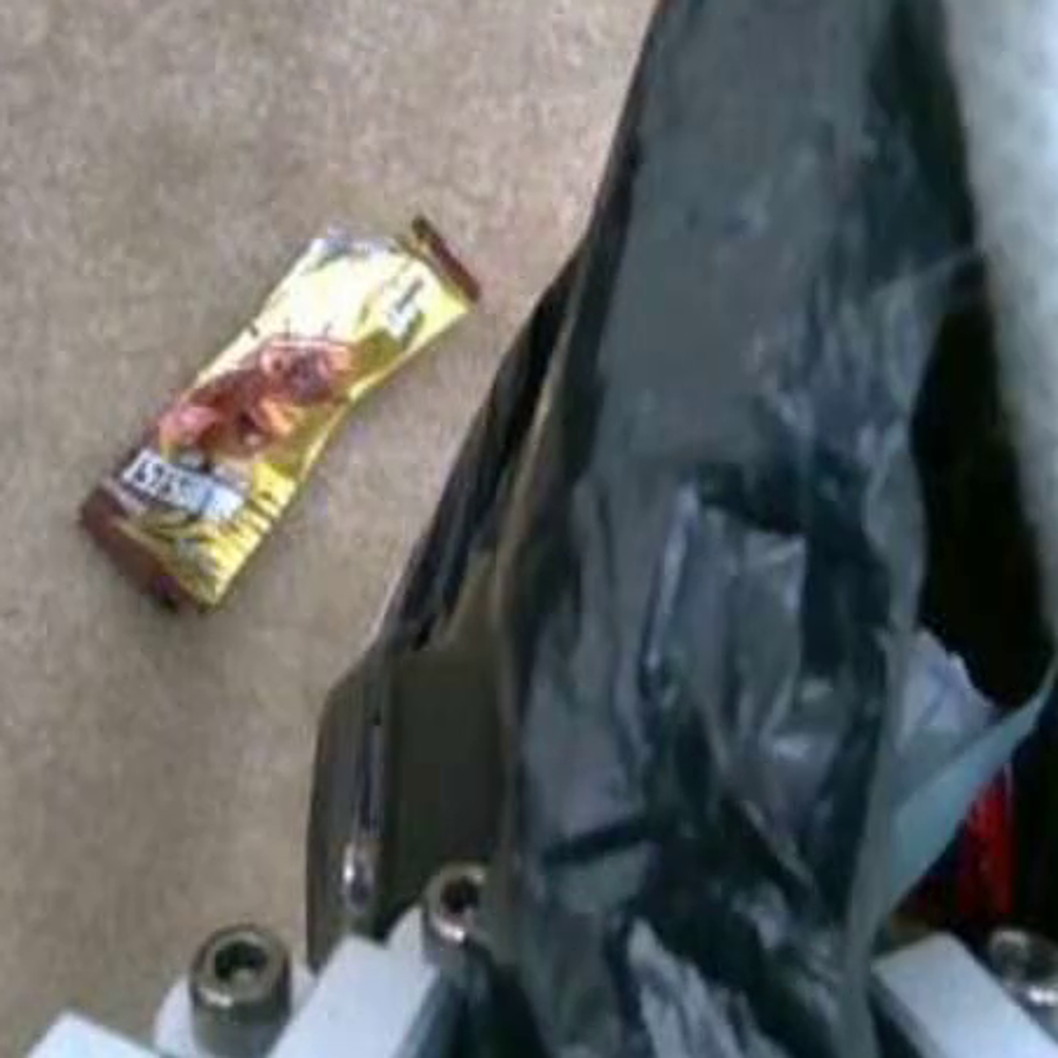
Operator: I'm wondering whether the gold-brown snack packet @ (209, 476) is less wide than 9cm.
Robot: Yes
